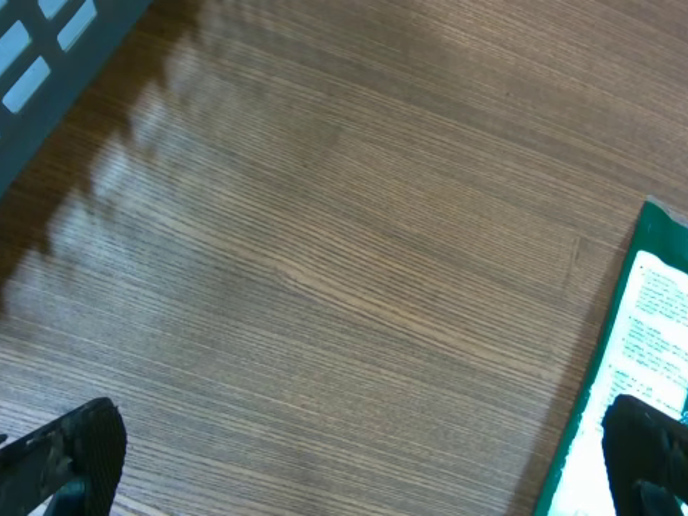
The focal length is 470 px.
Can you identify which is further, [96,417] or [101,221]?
[101,221]

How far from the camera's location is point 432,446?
9.57 inches

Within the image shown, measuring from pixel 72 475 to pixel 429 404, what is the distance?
7.93 inches

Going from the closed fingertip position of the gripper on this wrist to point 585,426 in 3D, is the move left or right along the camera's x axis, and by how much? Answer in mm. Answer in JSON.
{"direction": "right", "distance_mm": 42}

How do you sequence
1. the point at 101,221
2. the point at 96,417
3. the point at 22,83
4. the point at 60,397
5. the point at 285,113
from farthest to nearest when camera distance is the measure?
the point at 285,113
the point at 101,221
the point at 60,397
the point at 22,83
the point at 96,417

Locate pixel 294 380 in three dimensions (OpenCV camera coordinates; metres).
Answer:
(-0.025, 0.063, 0.241)

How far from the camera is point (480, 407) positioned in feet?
0.825

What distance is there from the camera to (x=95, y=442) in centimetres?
7.8

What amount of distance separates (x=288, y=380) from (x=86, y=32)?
0.195 meters

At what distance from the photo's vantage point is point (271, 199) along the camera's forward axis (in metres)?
0.262

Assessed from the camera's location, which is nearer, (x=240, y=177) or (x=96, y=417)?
(x=96, y=417)

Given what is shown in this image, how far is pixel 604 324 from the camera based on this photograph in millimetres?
266

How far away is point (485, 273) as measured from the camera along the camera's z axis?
0.884ft

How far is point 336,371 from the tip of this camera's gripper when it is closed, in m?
0.153

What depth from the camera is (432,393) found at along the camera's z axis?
249 mm

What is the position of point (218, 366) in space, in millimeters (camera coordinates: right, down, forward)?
(-63, 55, 238)

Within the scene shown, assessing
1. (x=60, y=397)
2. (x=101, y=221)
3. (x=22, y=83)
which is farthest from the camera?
(x=101, y=221)

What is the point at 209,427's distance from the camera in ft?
0.759

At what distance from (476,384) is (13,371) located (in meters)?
0.231

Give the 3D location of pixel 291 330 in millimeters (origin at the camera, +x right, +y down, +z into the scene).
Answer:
(-27, 38, 247)

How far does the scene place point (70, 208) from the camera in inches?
9.68

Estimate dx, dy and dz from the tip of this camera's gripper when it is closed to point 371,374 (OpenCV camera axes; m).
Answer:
(0.011, 0.028, 0.152)

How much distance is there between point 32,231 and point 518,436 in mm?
276

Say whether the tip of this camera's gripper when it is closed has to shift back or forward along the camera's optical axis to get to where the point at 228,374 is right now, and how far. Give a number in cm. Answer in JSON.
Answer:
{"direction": "forward", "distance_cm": 14.3}

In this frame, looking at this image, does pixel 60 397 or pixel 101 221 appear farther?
pixel 101 221

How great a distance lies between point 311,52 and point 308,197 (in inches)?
3.74

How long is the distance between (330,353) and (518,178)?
15.9cm
